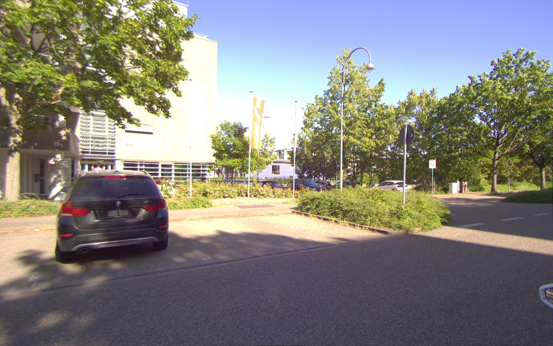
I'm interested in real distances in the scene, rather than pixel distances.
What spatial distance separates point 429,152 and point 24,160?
30.6m

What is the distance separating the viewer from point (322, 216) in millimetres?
9616

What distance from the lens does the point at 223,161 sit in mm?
16632

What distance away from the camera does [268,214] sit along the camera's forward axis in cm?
990

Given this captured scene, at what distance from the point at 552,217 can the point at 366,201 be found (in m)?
7.77

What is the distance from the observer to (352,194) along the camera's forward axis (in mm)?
10690

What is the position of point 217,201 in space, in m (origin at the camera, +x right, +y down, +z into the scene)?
(-2.67, 1.11, 12.49)

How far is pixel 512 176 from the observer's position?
35.7 meters

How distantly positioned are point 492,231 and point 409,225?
2.17 metres

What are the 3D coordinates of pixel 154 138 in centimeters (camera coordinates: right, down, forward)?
(-936, -268, 2145)

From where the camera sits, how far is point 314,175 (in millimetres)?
44534

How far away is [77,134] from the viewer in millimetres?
18980

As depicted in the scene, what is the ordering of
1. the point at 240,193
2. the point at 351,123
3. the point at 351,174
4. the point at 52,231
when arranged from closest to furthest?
the point at 52,231 → the point at 240,193 → the point at 351,123 → the point at 351,174

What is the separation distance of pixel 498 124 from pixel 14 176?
32.8m

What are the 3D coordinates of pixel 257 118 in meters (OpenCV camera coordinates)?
(-1.27, -3.31, 17.32)

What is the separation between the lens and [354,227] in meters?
8.31

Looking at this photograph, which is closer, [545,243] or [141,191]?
[141,191]

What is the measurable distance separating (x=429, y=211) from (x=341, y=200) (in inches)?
108

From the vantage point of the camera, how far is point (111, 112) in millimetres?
10755

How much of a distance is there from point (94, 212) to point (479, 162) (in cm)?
3927

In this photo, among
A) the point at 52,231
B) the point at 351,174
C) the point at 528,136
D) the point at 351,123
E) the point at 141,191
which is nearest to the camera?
the point at 141,191

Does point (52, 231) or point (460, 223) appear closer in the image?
point (52, 231)

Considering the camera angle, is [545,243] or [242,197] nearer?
[545,243]
